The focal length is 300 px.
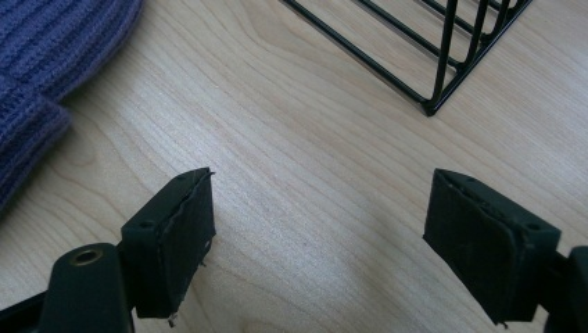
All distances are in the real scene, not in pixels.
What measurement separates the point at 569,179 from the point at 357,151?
0.100 meters

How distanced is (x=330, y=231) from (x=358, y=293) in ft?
0.078

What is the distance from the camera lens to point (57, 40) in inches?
4.10

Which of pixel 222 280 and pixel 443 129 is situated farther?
pixel 443 129

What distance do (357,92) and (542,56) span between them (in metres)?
0.116

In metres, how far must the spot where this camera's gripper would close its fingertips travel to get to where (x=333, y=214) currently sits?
0.013

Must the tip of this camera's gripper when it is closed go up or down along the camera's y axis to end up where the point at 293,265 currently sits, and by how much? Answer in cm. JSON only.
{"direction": "down", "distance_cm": 2.7}

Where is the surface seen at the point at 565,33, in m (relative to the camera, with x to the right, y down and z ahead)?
(0.161, -0.079, 0.177)

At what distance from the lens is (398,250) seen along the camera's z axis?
11.5 centimetres

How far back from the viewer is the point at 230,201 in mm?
114

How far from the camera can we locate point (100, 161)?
0.114 meters

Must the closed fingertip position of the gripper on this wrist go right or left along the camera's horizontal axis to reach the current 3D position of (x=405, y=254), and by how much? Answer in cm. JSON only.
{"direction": "right", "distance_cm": 3.4}

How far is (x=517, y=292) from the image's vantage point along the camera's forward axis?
0.064 metres

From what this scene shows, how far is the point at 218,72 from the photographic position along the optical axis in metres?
0.136

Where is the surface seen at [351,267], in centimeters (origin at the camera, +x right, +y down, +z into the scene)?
(2.2, 3.7, 11.0)

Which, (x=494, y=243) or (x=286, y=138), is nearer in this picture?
(x=494, y=243)

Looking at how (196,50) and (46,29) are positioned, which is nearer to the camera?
(46,29)

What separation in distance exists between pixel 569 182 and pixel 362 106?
100 millimetres

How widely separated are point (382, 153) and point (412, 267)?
47 millimetres

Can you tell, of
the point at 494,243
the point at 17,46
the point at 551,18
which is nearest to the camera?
the point at 494,243

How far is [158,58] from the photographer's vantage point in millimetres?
135

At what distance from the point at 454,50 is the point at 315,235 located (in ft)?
0.414

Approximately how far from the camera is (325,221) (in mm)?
116

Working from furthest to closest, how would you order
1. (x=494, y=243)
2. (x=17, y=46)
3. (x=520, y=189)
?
(x=520, y=189) → (x=17, y=46) → (x=494, y=243)

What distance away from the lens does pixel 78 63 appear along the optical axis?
109 mm

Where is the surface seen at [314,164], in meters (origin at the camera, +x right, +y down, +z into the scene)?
(0.009, -0.001, 0.124)

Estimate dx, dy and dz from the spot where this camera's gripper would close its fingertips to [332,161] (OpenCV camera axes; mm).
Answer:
(7, -11, 14)
